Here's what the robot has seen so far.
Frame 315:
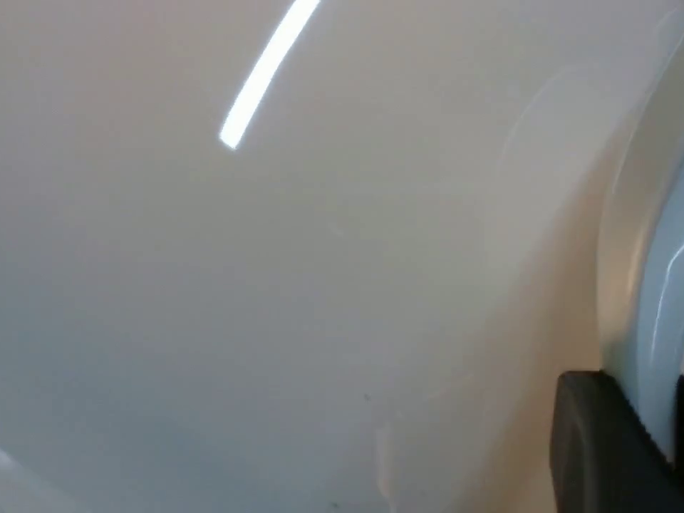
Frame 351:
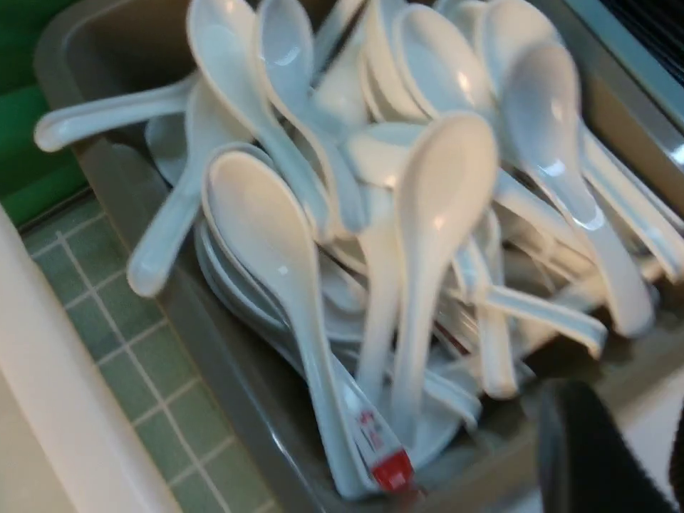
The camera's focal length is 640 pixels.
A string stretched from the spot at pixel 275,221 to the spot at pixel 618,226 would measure 14.6 centimetres.
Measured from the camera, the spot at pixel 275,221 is 26.6 centimetres away.
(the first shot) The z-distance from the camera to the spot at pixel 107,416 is 15.1 centimetres.
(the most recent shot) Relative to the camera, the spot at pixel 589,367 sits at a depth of 26.1 centimetres.
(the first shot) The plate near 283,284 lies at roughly 14.5 centimetres from the camera.
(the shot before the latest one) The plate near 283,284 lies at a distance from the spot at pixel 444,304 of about 3.7 centimetres.
